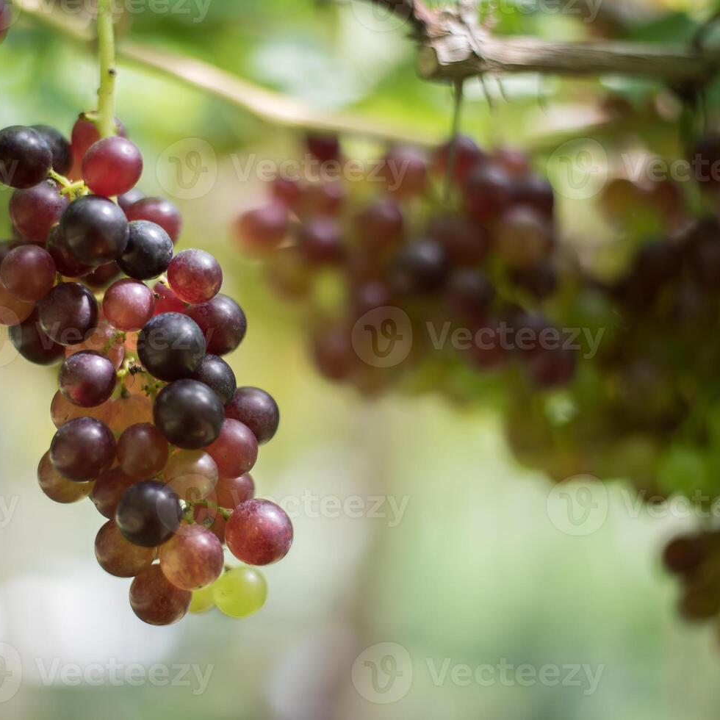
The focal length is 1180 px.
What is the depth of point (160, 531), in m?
0.293
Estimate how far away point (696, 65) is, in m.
0.441
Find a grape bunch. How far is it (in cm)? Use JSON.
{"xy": [132, 374], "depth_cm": 32.3}
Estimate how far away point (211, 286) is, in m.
0.312
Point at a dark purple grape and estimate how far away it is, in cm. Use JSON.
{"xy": [93, 230], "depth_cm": 29.9}
